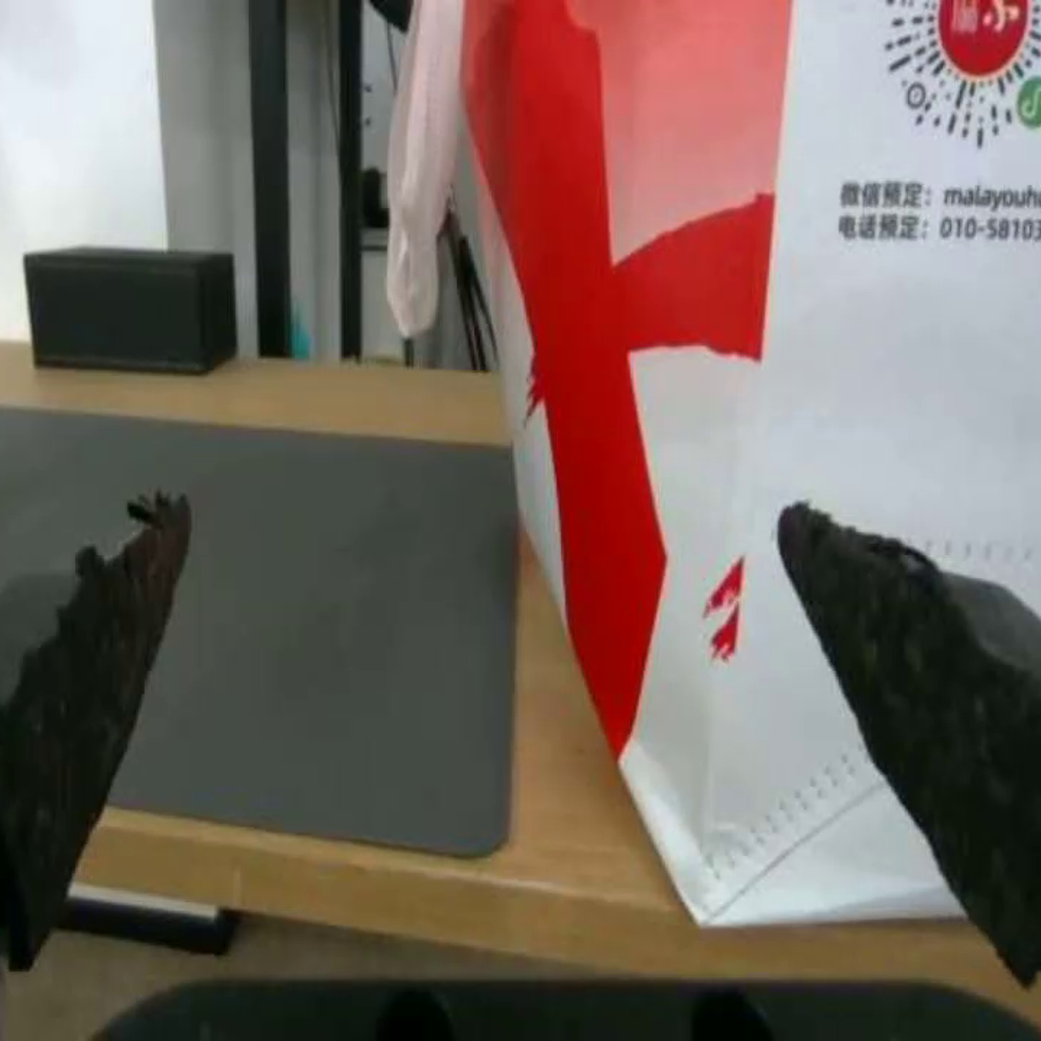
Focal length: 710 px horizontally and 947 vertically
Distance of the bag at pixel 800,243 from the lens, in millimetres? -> 188 millimetres.
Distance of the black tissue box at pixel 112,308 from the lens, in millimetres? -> 792 millimetres.
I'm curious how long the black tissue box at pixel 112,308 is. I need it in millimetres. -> 227 millimetres, roughly.
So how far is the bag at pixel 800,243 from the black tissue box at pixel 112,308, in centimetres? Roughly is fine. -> The distance is about 77 centimetres.
